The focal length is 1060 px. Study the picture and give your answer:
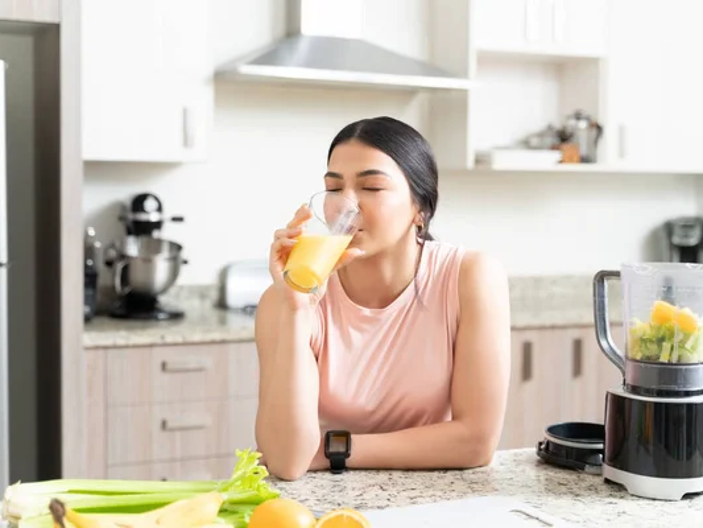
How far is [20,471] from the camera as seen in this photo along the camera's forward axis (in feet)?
11.1

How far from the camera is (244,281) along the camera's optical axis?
371 cm

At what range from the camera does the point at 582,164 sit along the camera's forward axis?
388cm

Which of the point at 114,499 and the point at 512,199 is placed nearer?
the point at 114,499

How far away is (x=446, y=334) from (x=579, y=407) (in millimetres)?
1900

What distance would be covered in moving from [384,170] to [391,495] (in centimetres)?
58

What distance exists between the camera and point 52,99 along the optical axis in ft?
10.3

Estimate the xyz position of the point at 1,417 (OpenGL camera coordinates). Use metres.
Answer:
(-0.97, -0.43, -2.94)

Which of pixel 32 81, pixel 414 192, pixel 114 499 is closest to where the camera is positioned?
pixel 114 499

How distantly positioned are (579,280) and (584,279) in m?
0.02

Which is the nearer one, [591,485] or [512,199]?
[591,485]

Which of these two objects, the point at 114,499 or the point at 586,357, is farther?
the point at 586,357

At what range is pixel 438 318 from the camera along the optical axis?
76.0 inches

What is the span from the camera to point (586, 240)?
4.35 meters

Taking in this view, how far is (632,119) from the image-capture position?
13.1 feet

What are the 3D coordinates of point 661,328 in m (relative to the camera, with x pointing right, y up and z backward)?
(0.45, -0.09, -1.53)

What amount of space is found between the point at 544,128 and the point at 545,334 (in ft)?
3.16

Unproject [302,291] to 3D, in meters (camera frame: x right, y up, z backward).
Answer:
(-0.08, -0.04, -1.64)

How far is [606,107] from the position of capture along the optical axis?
155 inches

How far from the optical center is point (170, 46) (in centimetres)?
330

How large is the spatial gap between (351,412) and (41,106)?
6.00 ft

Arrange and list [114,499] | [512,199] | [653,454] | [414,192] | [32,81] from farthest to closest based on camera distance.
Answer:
1. [512,199]
2. [32,81]
3. [414,192]
4. [653,454]
5. [114,499]

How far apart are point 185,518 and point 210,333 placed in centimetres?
198
